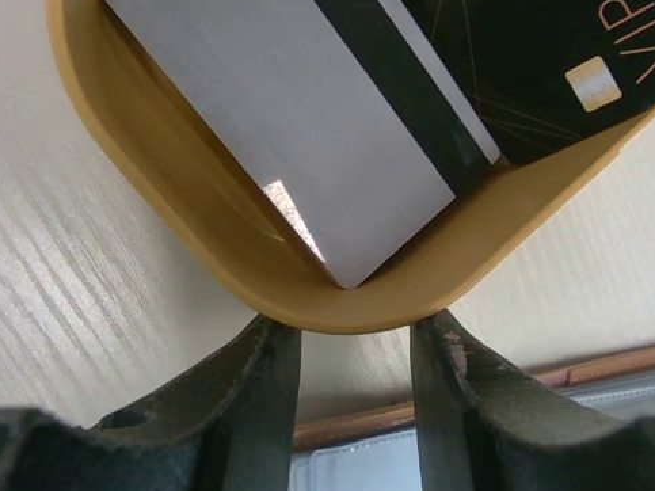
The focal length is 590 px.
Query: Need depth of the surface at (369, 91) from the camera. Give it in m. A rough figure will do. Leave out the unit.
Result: 0.14
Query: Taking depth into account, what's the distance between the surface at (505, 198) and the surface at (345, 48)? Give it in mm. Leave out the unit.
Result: 51
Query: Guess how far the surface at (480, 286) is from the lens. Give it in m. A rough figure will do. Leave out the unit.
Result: 0.17
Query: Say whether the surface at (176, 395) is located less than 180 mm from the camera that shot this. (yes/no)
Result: yes
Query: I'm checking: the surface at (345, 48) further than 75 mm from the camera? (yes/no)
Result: yes
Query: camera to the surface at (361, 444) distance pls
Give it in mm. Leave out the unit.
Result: 158
